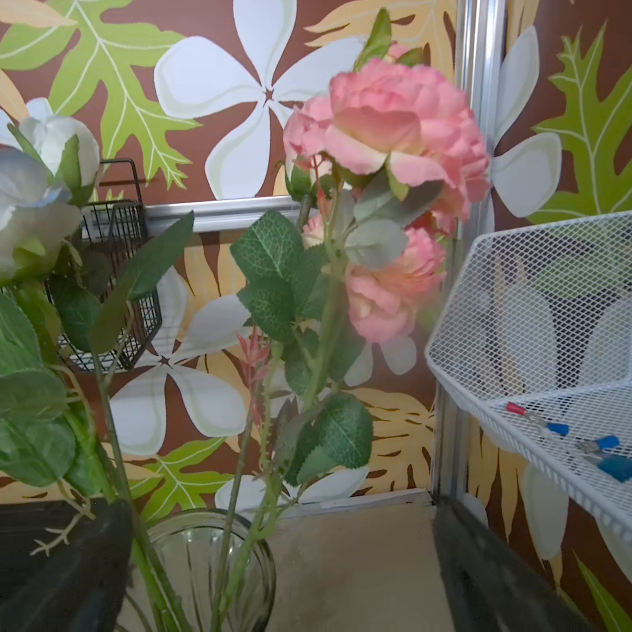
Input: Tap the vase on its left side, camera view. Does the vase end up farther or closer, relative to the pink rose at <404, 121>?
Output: closer
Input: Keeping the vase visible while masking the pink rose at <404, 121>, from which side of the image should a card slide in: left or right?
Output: right
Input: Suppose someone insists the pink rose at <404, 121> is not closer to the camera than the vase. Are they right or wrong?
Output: wrong
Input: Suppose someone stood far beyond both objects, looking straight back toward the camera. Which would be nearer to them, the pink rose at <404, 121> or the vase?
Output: the vase
